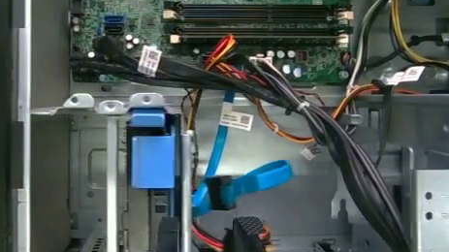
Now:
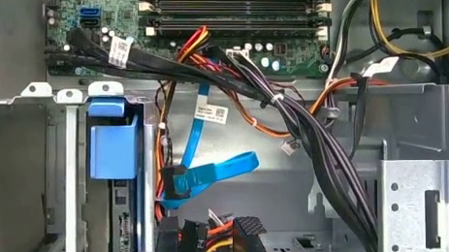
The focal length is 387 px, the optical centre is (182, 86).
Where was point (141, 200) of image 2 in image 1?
[179, 208]
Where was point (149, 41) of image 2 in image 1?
[172, 48]
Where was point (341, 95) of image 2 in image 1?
[363, 102]
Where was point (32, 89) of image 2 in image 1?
[74, 100]
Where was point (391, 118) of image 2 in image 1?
[417, 127]
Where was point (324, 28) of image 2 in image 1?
[345, 36]
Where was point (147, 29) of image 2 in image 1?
[172, 37]
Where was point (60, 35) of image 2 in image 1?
[84, 42]
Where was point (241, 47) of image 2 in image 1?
[264, 55]
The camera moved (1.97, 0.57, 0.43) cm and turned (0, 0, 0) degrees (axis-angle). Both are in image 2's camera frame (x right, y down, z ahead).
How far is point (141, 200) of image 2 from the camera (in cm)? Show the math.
In image 1: (179, 208)
Lens distortion: small
With the camera's turn undone = (179, 208) rotated by (0, 0, 0) degrees = (179, 208)
Parallax in x = 179 - 141 = 38 px
Pixels from centre = 179 - 182 = -3 px
Depth = (focal length · move right - pixels from centre · move ahead) / parallax = (387 · 1.97 - (-3) · 0.43) / 38 = (762.39 - (-1.29)) / 38 = 763.68 / 38 = 20.1 cm
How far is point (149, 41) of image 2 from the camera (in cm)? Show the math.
In image 1: (172, 48)
Lens distortion: small
With the camera's turn undone = (172, 48) rotated by (0, 0, 0) degrees = (172, 48)
Parallax in x = 172 - 149 = 23 px
Pixels from centre = 172 - 182 = -10 px
Depth = (focal length · move right - pixels from centre · move ahead) / parallax = (387 · 1.97 - (-10) · 0.43) / 23 = (762.39 - (-4.3)) / 23 = 766.69 / 23 = 33.3 cm
